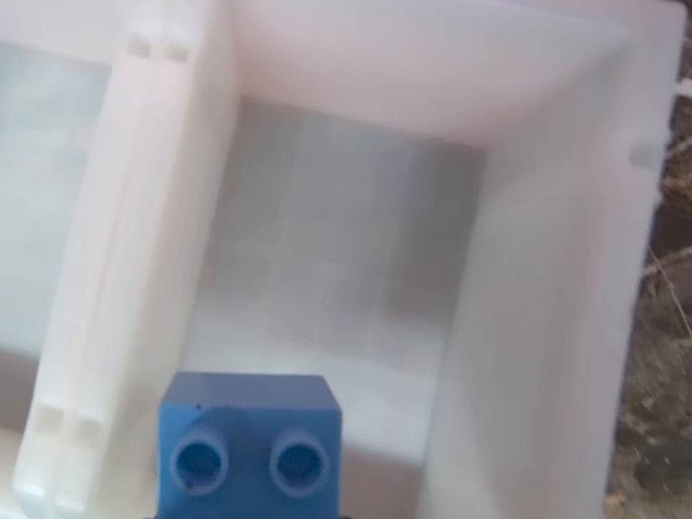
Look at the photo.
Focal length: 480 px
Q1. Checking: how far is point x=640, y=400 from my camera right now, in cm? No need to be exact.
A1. 21

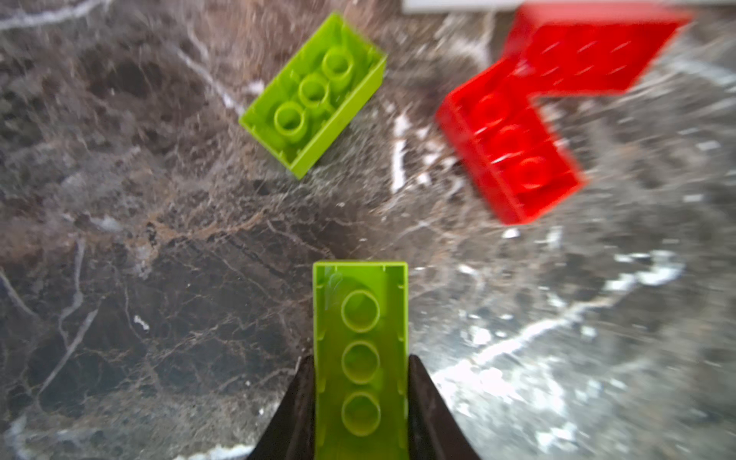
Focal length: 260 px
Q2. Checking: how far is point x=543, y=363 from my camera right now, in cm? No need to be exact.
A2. 13

